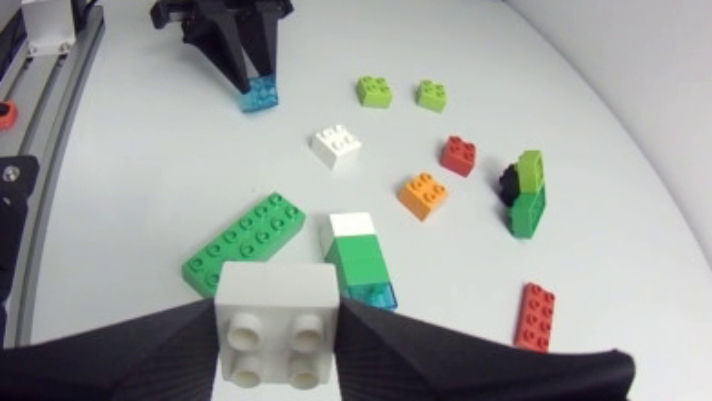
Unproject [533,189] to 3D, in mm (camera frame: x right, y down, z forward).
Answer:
(175, -10, 381)

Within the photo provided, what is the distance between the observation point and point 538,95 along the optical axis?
61.7 centimetres

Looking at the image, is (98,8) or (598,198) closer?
(98,8)

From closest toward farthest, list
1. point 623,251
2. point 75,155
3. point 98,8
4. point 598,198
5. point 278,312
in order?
point 278,312 < point 75,155 < point 98,8 < point 623,251 < point 598,198

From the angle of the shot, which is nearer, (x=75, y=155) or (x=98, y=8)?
(x=75, y=155)

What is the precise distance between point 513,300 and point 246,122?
29.3 cm

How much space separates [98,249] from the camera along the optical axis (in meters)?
0.253

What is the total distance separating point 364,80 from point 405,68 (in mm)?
116

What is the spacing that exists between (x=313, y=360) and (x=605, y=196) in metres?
0.530

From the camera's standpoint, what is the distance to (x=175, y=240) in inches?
10.96

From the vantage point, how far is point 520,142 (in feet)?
1.639

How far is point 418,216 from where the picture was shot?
1.183 ft

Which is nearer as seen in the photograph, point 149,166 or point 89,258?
point 89,258

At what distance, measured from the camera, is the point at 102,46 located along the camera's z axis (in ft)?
1.312

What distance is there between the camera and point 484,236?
373mm

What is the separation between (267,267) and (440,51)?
1.876 ft

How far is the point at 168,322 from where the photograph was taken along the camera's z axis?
0.071 metres

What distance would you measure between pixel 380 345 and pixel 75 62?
40.6 cm

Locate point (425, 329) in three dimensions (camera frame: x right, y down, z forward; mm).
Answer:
(13, 23, 73)

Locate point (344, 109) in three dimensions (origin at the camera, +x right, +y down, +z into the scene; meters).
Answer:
(-0.011, -0.096, 0.432)

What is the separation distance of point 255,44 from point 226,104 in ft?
0.224

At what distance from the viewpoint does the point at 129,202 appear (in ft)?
0.936

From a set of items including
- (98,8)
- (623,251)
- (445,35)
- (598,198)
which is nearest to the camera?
(98,8)
